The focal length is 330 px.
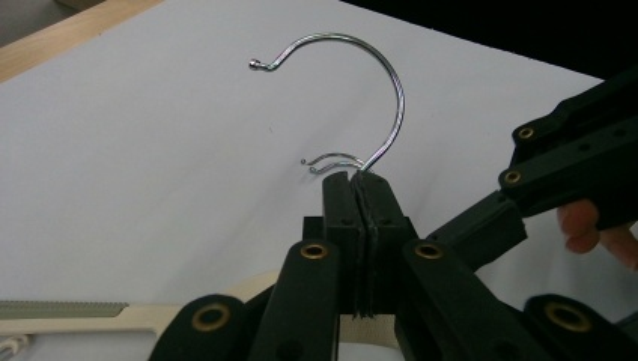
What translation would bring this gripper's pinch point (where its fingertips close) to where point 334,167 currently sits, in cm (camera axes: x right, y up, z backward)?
(0.1, 1.6, -11.6)

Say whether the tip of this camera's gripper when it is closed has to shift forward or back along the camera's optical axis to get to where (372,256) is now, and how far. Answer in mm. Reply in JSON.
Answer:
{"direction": "back", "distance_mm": 38}

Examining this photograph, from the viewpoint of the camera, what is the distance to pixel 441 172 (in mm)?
230

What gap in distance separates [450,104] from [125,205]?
0.835ft

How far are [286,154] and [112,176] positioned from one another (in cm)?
11.9

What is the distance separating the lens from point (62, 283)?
0.176 m

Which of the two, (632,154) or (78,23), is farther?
(78,23)

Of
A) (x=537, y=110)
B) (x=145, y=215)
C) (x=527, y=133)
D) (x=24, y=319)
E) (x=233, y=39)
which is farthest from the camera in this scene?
(x=233, y=39)

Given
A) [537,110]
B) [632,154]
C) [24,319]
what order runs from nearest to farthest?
[632,154] → [24,319] → [537,110]

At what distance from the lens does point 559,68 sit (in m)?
0.305

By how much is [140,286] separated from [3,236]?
9.3cm

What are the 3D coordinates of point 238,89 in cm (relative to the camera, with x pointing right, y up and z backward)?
(-6.8, 7.7, -27.6)

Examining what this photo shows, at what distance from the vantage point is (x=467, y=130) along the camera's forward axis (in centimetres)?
25.5

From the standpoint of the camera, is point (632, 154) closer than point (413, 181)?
Yes

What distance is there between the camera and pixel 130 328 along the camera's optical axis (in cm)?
16.2

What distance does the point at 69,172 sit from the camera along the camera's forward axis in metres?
0.220

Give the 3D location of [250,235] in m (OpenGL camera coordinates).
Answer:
(-0.041, -0.033, -0.197)

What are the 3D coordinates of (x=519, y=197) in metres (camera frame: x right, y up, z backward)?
(0.075, -0.006, -0.121)

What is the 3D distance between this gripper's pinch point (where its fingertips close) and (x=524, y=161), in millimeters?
70

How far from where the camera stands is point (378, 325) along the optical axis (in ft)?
0.545

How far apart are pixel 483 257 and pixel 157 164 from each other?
0.679ft

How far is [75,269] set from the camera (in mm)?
181

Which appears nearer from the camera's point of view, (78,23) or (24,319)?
(24,319)

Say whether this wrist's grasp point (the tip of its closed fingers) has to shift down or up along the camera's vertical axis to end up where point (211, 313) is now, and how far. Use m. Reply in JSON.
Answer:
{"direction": "down", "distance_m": 0.017}

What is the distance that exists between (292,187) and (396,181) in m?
0.071

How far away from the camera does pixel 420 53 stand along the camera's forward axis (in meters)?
0.315

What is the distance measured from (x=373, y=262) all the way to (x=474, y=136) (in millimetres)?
213
